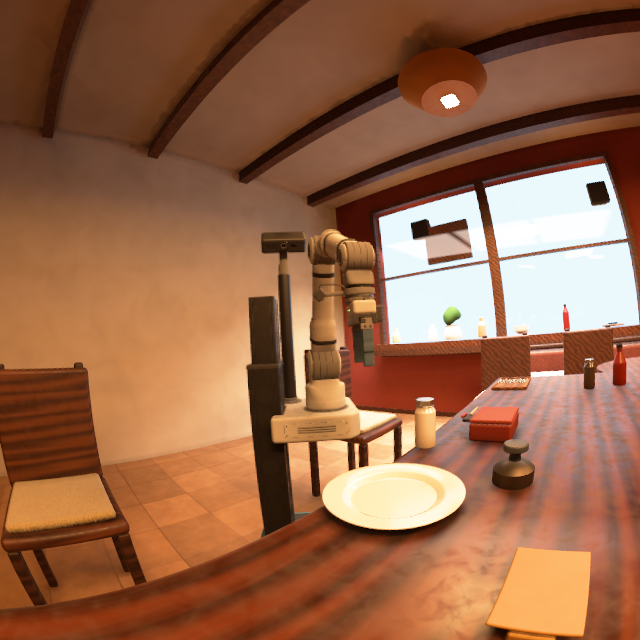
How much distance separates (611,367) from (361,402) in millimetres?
3517

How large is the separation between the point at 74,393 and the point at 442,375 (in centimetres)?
371.7

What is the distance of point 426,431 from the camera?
0.727m

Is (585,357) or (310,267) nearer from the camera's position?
(585,357)

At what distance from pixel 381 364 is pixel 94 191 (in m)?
4.073

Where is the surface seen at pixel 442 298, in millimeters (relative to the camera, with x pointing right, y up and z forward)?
(1591, 279, 3844)

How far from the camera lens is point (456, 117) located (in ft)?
8.220

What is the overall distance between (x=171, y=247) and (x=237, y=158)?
51.38 inches

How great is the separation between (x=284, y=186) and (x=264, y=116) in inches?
59.79

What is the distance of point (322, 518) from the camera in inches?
17.58

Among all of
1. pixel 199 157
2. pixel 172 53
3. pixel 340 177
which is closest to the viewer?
pixel 172 53

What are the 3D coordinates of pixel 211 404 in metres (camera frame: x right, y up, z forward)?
(-1.146, -0.892, 3.086)

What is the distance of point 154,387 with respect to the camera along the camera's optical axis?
2650 millimetres

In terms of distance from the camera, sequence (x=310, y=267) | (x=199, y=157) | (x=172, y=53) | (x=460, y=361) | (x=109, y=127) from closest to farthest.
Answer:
1. (x=172, y=53)
2. (x=109, y=127)
3. (x=199, y=157)
4. (x=460, y=361)
5. (x=310, y=267)

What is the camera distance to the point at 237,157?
10.479ft

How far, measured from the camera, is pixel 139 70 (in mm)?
1605

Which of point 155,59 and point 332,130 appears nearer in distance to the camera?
point 155,59

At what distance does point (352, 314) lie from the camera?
641 millimetres

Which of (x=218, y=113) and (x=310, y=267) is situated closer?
(x=218, y=113)

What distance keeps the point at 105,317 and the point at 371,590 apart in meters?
2.906

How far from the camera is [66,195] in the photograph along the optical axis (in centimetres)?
205.6

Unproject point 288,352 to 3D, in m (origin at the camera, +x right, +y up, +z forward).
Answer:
(-0.126, -0.130, 1.240)

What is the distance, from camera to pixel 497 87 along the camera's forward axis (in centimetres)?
195.7
